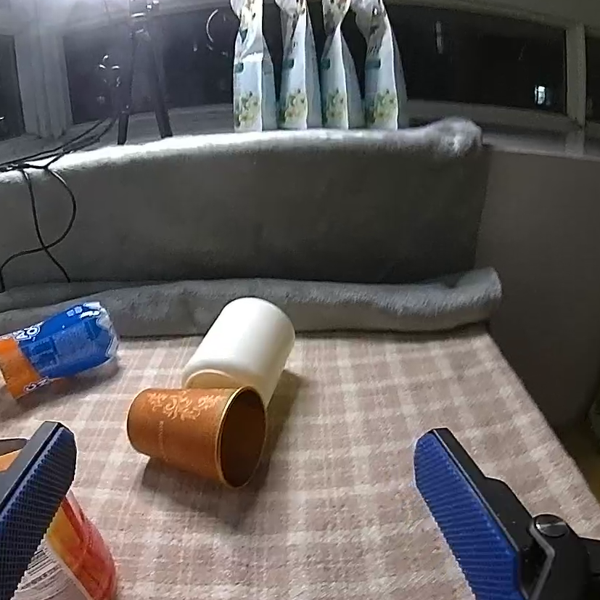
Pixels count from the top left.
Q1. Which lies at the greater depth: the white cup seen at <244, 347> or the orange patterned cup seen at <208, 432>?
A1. Looks like the white cup.

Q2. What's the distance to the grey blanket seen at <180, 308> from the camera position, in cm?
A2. Estimated at 48.1cm.

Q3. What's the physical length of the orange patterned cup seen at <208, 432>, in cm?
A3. It measures roughly 10.1cm.

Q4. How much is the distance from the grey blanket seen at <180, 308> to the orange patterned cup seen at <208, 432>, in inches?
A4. Looks like 9.0in.

